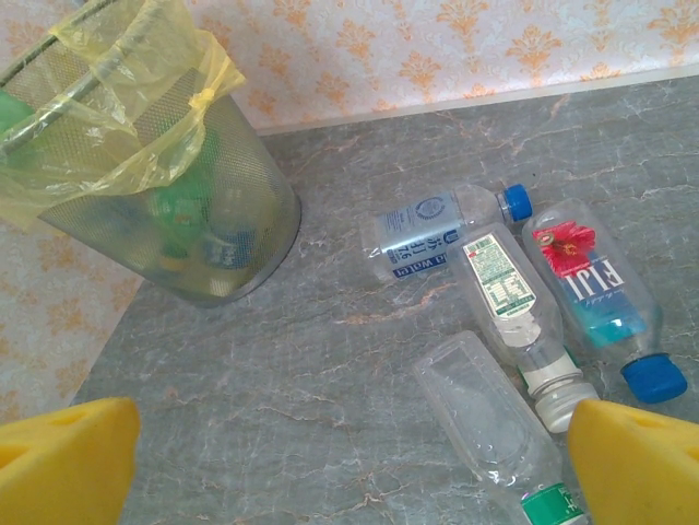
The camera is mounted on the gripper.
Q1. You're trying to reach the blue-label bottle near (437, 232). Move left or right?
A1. right

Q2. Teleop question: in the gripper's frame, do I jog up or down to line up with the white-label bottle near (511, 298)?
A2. You'd move down.

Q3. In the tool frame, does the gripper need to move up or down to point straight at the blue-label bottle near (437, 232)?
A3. You'd move down.

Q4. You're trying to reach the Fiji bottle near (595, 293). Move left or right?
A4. right

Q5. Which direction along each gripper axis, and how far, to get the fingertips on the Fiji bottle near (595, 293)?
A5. Move 0.170 meters right, 0.080 meters down and 0.189 meters forward.

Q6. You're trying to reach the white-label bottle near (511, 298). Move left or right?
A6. right

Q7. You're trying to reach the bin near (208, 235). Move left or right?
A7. left

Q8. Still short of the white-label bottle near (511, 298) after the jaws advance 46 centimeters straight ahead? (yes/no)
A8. no

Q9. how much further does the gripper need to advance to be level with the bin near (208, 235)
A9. I'd say 0.353 meters.

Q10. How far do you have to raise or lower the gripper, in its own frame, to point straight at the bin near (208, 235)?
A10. The up/down offset of the bin near (208, 235) from the tool axis, in the tool frame, is 0.105 meters down.

